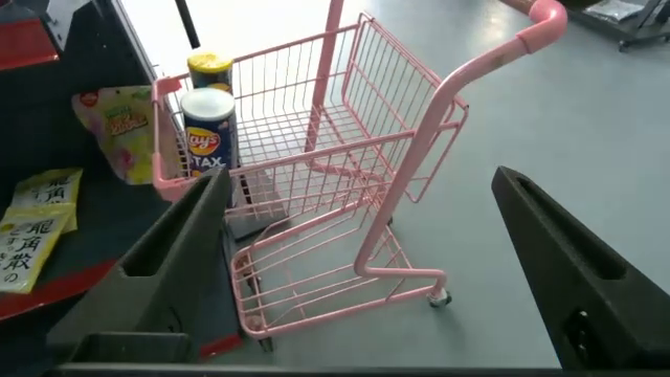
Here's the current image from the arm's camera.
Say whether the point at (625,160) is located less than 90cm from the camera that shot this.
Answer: No.
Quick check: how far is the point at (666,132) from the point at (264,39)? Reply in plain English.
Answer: Looks like 233cm.
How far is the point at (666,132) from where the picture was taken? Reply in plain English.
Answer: That's 174cm.
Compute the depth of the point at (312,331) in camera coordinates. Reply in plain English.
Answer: Looks like 109cm.
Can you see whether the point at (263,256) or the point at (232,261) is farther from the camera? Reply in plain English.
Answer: Looks like the point at (263,256).
